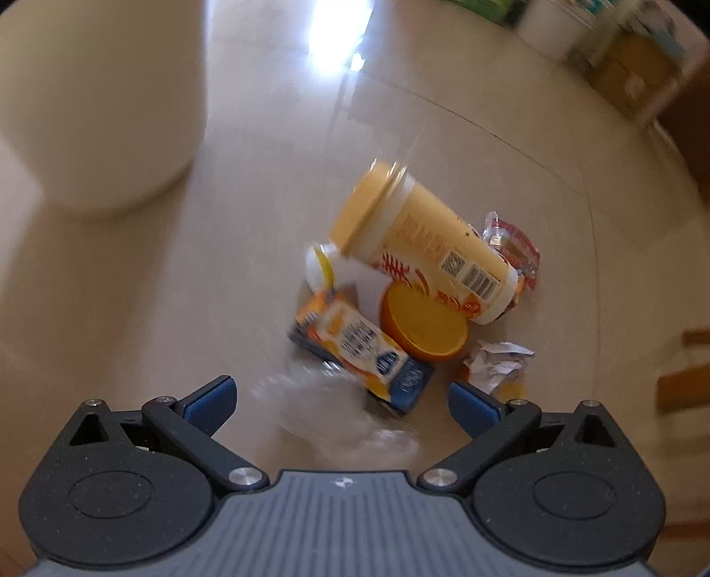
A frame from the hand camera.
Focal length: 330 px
Give the 3D distance separating the point at [247, 120] and the point at [71, 384].
Around 0.326m.
Checking: how far is the point at [401, 408] from my camera right now?
The point at [401, 408] sits about 0.235m away.
Depth comparison between the point at [249, 276] and the point at [584, 384]: which is farther?
the point at [584, 384]
